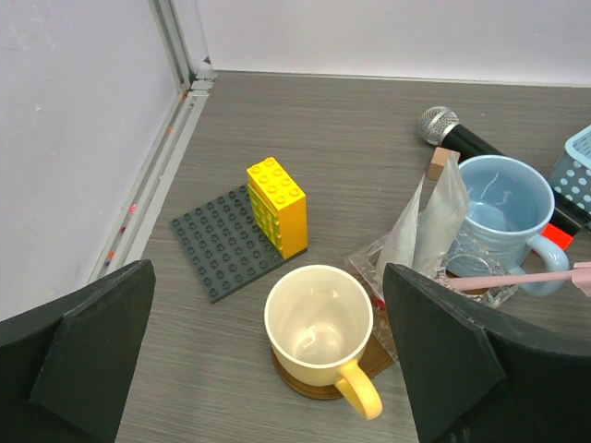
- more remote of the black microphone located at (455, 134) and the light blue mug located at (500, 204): the black microphone
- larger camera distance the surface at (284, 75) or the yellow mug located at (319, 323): the surface at (284, 75)
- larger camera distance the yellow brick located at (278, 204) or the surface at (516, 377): the yellow brick located at (278, 204)
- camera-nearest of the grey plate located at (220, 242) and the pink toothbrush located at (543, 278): the pink toothbrush
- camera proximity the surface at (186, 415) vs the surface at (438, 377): the surface at (438, 377)
